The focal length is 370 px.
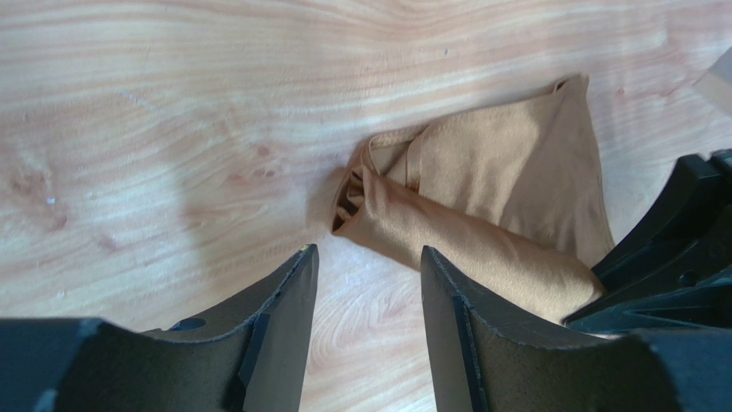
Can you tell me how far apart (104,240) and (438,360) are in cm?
14.7

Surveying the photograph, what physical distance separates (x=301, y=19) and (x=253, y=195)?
9.1cm

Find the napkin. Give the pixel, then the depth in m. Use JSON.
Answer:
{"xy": [506, 189], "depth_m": 0.247}

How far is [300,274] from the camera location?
0.11m

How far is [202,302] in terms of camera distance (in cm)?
17.6

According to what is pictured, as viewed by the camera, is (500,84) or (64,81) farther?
(500,84)

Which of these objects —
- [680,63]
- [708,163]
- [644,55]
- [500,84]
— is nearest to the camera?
[708,163]

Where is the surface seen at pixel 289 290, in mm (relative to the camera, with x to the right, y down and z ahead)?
(-22, 21, 97)

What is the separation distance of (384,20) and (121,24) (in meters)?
0.12

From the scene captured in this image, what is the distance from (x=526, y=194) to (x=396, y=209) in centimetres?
10.9

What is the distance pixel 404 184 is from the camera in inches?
8.49

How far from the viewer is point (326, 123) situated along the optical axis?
0.19 m

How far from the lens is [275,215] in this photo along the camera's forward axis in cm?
18.8

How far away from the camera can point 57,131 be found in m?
0.15

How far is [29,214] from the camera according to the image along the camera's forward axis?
14.8cm

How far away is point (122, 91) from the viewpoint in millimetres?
157

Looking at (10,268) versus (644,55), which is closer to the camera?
(10,268)

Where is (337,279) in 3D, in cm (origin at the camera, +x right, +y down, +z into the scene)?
(-1.9, 3.8, 20.4)
